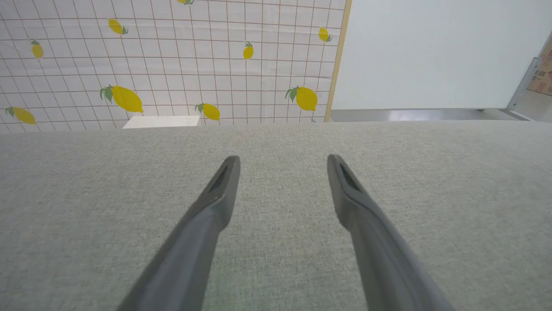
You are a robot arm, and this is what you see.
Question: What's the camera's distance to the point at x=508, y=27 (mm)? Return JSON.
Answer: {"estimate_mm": 926}

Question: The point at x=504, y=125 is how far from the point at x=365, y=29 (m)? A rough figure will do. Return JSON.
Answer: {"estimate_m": 0.68}

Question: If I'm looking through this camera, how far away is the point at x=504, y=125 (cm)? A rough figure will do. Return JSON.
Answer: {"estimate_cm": 33}

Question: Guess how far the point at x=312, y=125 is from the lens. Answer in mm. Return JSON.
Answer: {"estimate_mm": 273}

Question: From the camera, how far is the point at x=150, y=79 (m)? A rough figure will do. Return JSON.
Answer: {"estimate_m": 0.66}

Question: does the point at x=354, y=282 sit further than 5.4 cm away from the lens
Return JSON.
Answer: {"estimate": true}

